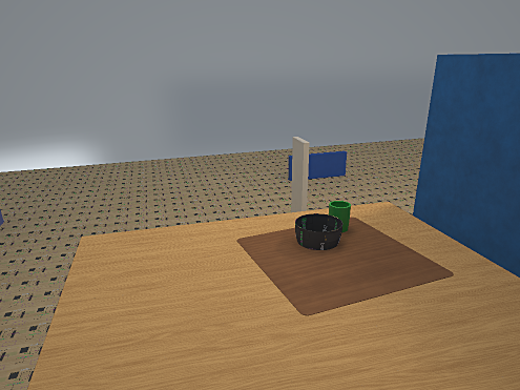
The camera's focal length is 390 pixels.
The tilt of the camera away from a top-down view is 71°.
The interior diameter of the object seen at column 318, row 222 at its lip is 0.13 m.
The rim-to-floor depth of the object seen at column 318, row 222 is 0.06 m.
